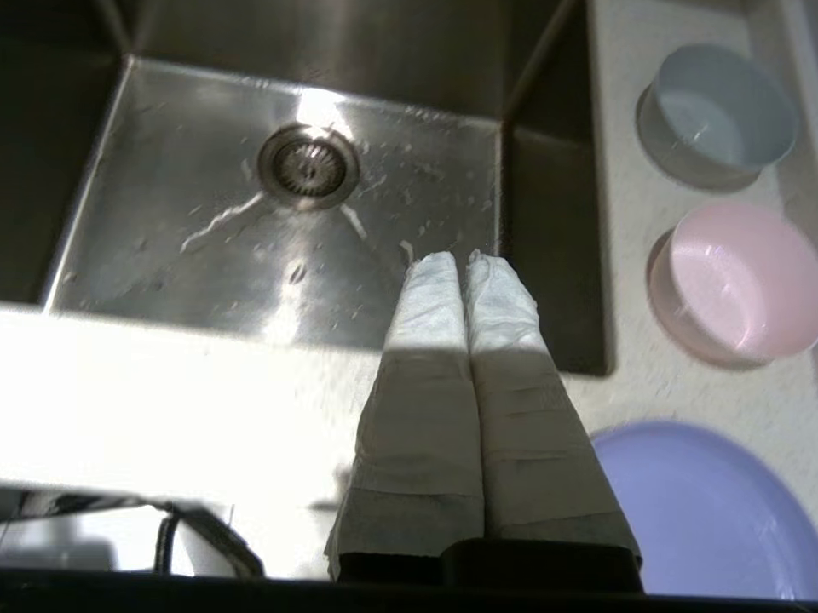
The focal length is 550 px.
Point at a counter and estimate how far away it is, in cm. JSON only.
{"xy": [642, 211], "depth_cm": 44.2}
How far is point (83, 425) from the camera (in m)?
0.303
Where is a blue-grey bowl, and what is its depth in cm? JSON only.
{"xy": [715, 114], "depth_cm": 48.7}
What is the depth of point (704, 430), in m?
0.364
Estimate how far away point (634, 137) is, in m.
0.466
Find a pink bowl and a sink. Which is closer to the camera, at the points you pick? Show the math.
Pink bowl: pixel (740, 282), depth ≈ 42.9 cm
Sink: pixel (199, 238), depth ≈ 61.3 cm
Depths: 42.9 < 61.3
Closer to the camera: pink bowl
